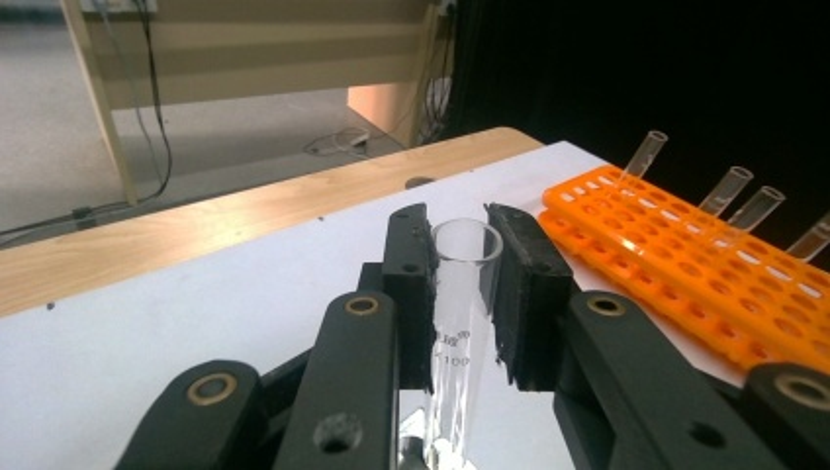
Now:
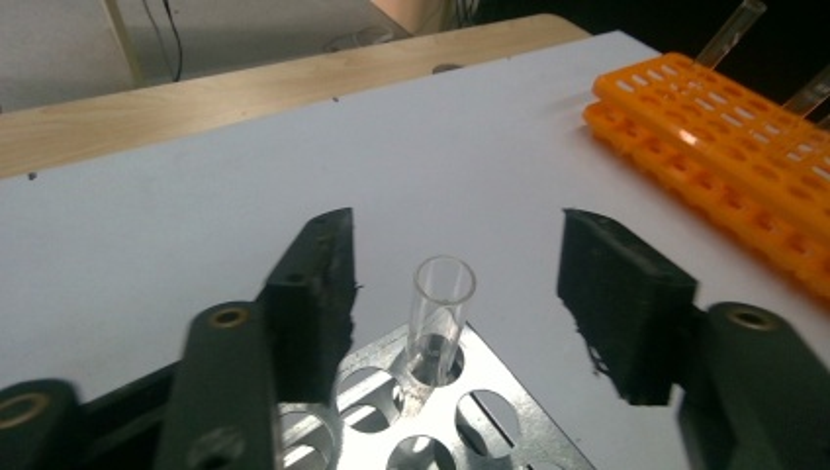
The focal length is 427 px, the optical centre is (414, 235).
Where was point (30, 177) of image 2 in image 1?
[48, 307]
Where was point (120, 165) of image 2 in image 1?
[130, 290]
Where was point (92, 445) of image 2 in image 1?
on the gripper
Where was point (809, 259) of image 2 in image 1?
[737, 342]
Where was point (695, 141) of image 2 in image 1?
[629, 244]
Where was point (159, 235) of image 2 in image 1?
[166, 356]
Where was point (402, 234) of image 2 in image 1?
hidden
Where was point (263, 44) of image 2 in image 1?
[248, 147]
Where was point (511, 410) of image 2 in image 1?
out of view
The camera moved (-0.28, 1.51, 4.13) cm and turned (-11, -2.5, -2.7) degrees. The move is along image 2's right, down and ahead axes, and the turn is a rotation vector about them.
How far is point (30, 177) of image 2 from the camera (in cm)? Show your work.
Same point in image 1: (48, 307)
Lens distortion: small
With the camera's turn undone = (48, 307) rotated by (11, 2.5, 2.7) degrees = (82, 207)
Shift in x = 82 - 30 = 52 px
Pixels from centre = 82 - 414 = -332 px
Depth = (focal length * move right - pixels from centre * move ahead) / shift = (427 * (-0.28) - (-332) * 4.13) / 52 = (-119.56 - (-1371.16)) / 52 = 1251.6 / 52 = 24.1 cm
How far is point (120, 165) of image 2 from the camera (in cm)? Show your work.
Same point in image 1: (130, 290)
Lens distortion: small
With the camera's turn undone = (130, 290) rotated by (11, 2.5, 2.7) degrees = (157, 195)
Shift in x = 157 - 120 = 37 px
Pixels from centre = 157 - 414 = -257 px
Depth = (focal length * move right - pixels from centre * move ahead) / shift = (427 * (-0.28) - (-257) * 4.13) / 37 = (-119.56 - (-1061.41)) / 37 = 941.85 / 37 = 25.5 cm
